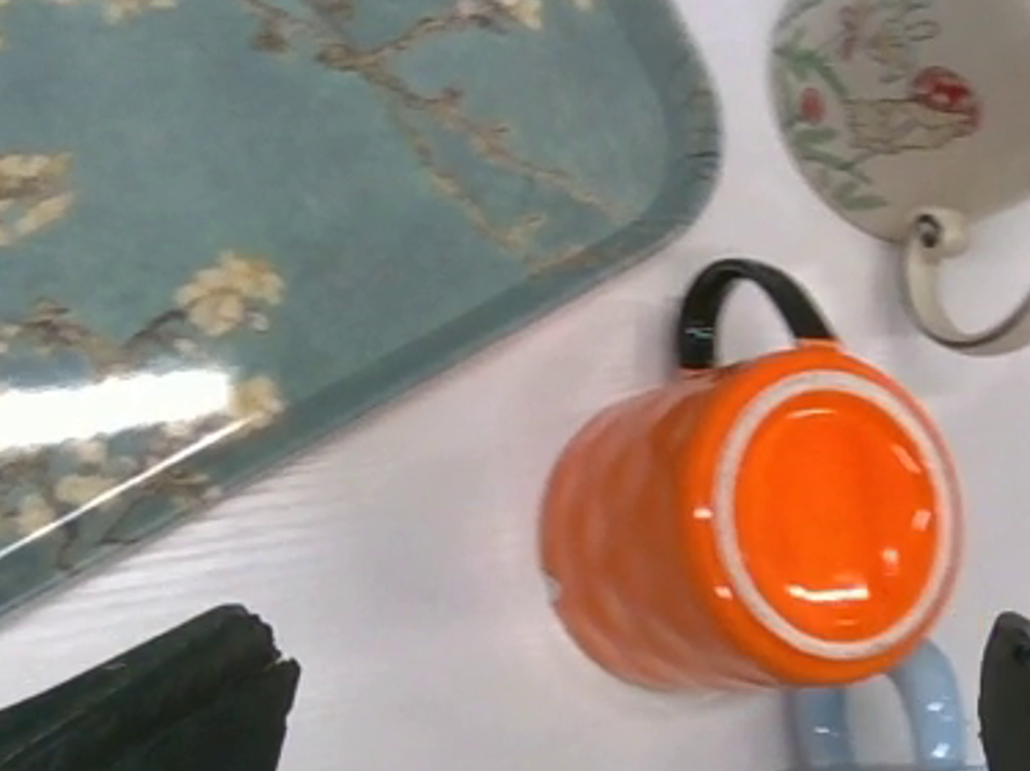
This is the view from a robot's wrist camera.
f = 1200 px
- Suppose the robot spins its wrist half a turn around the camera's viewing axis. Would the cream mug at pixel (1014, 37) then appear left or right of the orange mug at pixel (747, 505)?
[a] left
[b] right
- a
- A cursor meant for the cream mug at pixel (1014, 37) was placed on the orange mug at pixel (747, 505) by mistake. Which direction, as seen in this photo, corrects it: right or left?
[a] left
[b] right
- b
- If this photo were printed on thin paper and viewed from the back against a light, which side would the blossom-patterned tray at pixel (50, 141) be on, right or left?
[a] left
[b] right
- b
